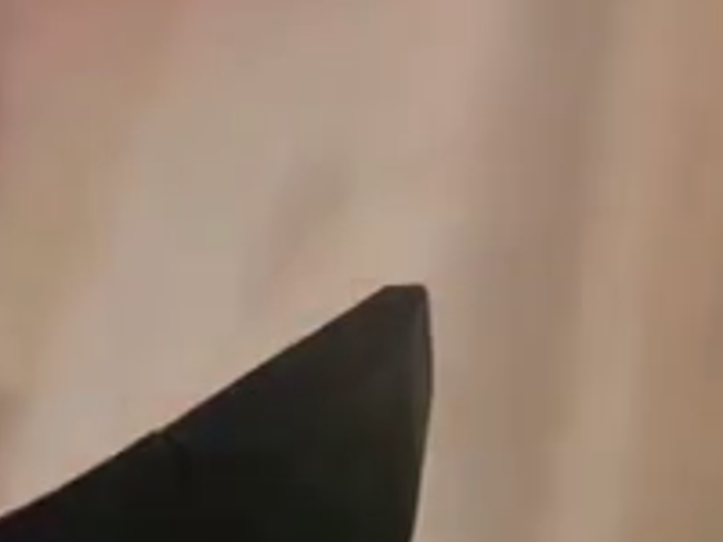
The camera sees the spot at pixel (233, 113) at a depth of 340 millimeters.
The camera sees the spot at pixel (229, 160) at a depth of 334 millimeters.
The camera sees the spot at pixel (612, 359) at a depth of 288 millimeters.
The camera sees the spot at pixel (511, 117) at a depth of 323 millimeters.
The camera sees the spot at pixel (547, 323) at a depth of 295 millimeters.
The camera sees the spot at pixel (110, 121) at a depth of 346 millimeters.
